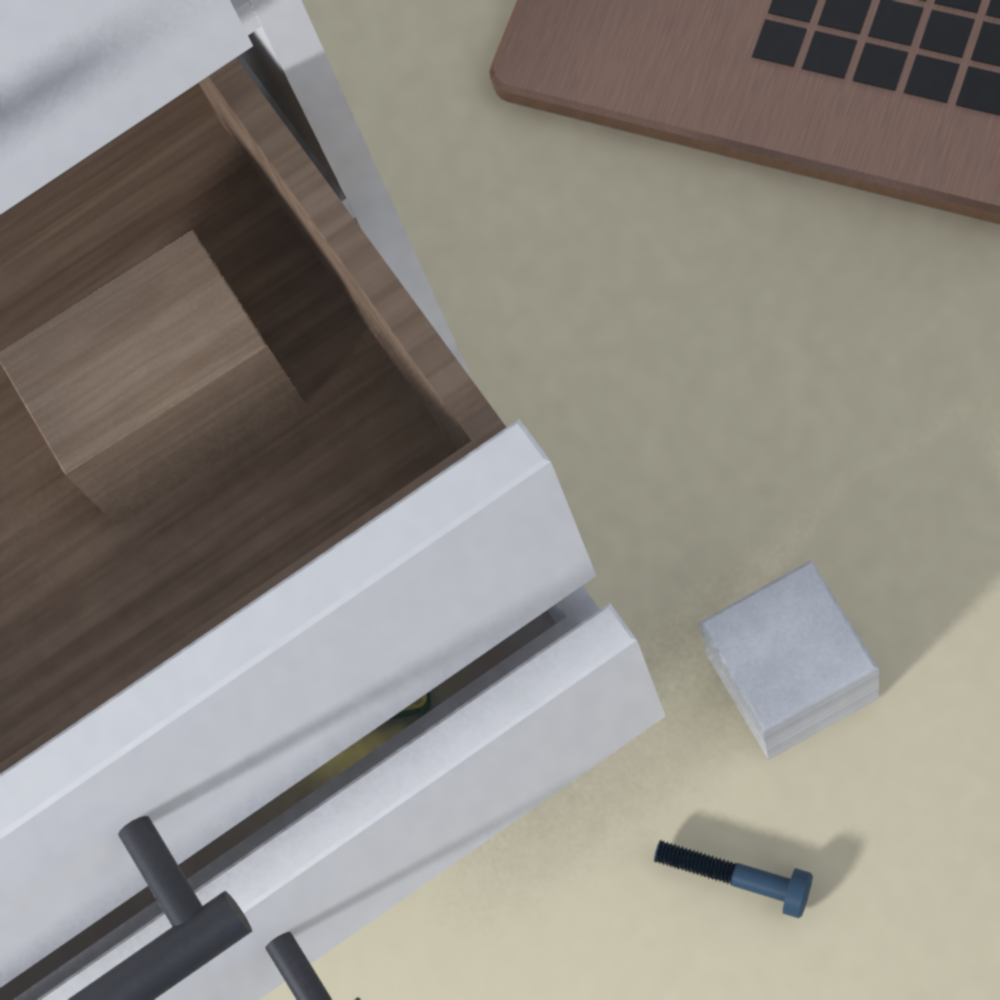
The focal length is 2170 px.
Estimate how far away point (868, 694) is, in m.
0.71
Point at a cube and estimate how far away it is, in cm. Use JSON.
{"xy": [790, 659], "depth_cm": 68.6}
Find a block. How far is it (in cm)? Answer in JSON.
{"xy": [149, 379], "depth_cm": 52.2}
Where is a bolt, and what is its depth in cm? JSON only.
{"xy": [741, 876], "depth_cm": 69.7}
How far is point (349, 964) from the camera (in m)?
0.72
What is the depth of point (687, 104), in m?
0.79
